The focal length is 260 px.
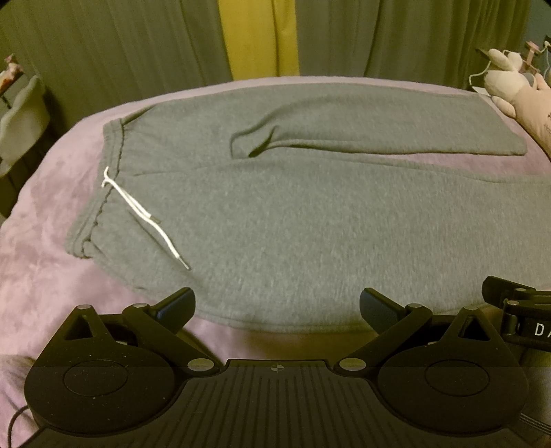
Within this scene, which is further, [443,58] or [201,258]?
[443,58]

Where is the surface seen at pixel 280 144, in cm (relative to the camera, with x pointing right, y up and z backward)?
(0.1, 12.2, -34.7)

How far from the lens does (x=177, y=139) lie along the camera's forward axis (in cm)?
37.4

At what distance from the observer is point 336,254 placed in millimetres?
273

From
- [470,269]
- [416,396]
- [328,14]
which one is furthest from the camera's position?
[328,14]

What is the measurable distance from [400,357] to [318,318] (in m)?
0.19

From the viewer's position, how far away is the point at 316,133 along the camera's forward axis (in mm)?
357

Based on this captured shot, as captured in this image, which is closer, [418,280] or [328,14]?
[418,280]

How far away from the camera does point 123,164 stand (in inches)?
13.91

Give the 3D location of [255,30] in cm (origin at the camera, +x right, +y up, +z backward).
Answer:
(-10.8, 85.2, -84.4)

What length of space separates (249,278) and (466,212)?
1.005 ft

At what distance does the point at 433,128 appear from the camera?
38.0 centimetres

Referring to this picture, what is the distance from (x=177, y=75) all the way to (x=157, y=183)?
1000mm

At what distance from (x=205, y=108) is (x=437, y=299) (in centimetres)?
46.4

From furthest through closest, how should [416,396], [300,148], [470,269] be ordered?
1. [300,148]
2. [470,269]
3. [416,396]

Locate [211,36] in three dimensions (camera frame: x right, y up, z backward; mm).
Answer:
(-299, 847, -850)

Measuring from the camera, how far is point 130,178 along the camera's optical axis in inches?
13.22

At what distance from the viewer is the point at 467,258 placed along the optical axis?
0.26m

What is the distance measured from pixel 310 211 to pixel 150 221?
203 mm

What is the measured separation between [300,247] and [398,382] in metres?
0.23

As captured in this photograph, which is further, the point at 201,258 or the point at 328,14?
the point at 328,14

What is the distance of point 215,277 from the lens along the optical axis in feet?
0.87

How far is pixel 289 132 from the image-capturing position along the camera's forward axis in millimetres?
355
